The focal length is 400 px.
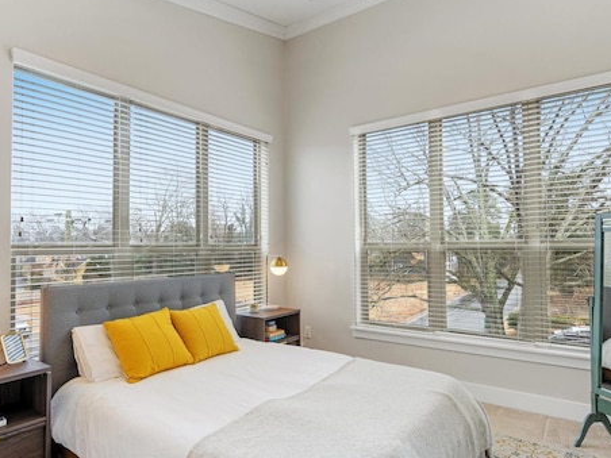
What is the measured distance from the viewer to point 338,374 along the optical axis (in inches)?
93.4

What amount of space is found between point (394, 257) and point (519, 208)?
3.78 feet

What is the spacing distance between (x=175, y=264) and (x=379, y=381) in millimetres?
2052

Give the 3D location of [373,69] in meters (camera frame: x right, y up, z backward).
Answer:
(0.67, 1.55, -4.06)

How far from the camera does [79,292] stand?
8.63ft

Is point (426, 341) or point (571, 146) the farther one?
point (426, 341)

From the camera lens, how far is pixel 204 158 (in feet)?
12.5

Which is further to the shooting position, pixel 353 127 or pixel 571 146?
pixel 353 127

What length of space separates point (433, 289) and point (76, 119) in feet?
10.4

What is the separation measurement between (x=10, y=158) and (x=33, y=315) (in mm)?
1019

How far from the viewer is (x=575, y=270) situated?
3025 millimetres

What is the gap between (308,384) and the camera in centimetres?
227

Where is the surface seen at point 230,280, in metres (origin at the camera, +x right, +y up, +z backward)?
(-0.69, -0.48, -3.70)

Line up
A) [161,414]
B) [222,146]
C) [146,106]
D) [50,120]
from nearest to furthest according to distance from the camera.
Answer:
[161,414] < [50,120] < [146,106] < [222,146]

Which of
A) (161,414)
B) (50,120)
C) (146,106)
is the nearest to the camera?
(161,414)

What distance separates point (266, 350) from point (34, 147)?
2.12m

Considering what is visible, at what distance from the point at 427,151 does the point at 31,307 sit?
334 centimetres

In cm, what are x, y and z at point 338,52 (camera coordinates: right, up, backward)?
(34, 182, -430)

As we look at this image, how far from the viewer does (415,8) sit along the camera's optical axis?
3831 mm

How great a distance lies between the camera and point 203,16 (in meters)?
3.88

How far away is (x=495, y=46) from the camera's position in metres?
3.42

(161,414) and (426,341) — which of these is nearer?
(161,414)

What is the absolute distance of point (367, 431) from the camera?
64.4 inches
